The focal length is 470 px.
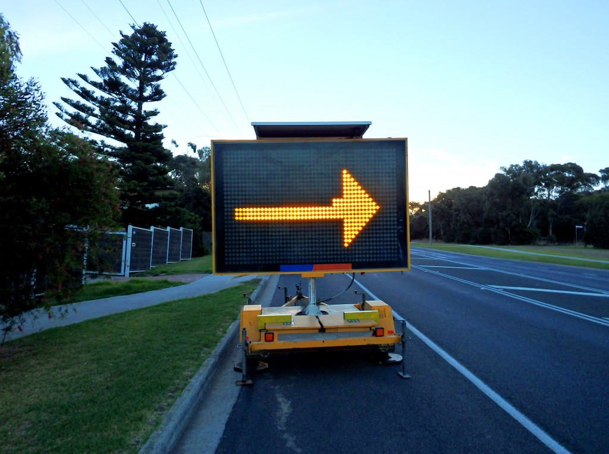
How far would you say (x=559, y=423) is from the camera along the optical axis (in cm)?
437

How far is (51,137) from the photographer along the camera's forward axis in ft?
19.4

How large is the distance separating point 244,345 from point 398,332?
10.3 feet

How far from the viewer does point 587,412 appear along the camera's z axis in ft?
15.3

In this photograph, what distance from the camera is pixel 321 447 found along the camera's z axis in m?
3.98

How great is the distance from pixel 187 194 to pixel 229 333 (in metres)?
38.0

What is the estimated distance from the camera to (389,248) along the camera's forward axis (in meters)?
5.53

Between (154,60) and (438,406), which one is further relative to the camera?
(154,60)

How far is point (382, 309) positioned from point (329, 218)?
4.74 ft

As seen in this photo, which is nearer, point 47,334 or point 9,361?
point 9,361

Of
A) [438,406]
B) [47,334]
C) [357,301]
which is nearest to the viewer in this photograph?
[438,406]

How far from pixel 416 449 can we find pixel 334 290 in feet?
35.5

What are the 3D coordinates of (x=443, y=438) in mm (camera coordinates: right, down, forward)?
(1218, 1844, 4105)

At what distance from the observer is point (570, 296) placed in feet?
41.8

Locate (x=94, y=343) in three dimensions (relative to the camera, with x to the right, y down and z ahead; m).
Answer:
(-3.10, 1.72, 6.95)

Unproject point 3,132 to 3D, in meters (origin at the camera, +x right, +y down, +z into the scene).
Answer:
(-3.56, -1.11, 5.56)

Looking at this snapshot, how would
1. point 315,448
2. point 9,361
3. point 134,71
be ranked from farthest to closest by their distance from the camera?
point 134,71
point 9,361
point 315,448

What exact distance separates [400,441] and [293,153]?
10.4ft

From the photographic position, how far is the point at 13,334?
7.57 metres

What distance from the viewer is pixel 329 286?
52.2 feet

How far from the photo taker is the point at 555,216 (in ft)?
225

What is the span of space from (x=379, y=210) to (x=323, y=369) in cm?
237

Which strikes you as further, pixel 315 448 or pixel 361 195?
pixel 361 195
